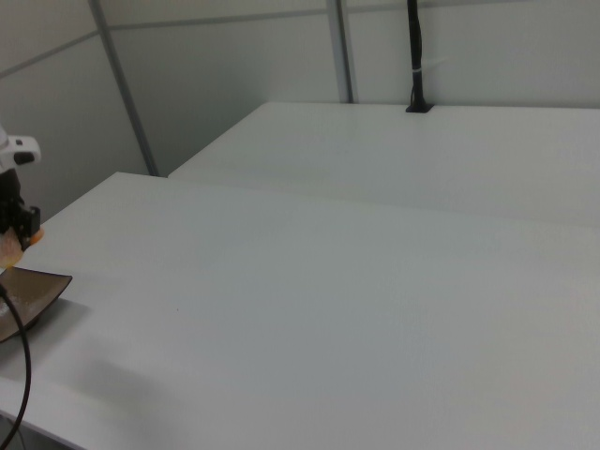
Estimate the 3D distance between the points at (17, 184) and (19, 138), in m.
0.083
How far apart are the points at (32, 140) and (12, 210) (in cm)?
13.4
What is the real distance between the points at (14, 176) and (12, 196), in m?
0.036
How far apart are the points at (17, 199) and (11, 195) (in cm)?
1.5
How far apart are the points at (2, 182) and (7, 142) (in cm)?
7.0
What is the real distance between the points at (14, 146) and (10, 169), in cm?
5.1
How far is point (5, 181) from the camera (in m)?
1.006
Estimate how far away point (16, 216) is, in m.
1.055
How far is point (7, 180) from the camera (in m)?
1.011
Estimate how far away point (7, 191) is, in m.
1.017
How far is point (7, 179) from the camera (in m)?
1.011
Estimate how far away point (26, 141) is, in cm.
102.6
